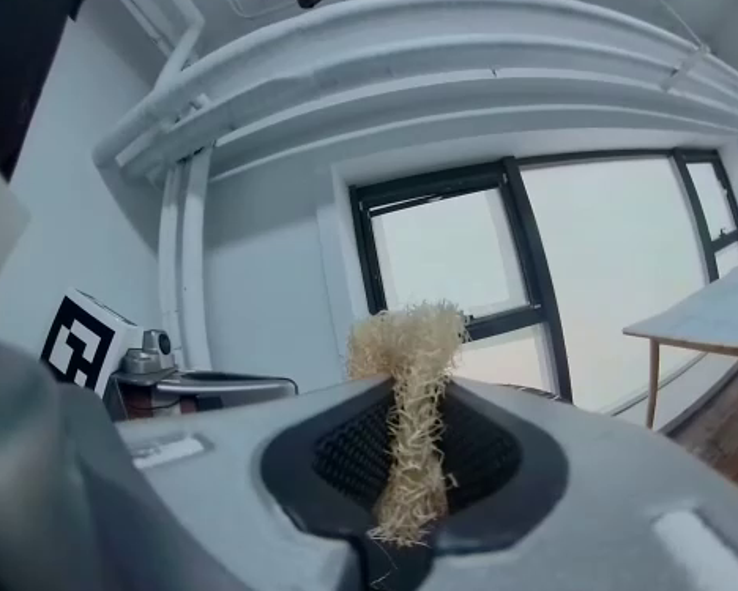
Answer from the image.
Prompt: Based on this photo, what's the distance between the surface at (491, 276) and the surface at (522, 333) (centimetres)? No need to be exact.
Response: 36

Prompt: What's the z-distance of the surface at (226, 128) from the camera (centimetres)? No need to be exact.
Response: 81

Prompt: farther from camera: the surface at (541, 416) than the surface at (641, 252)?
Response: No.

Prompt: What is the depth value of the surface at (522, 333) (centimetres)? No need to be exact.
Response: 112

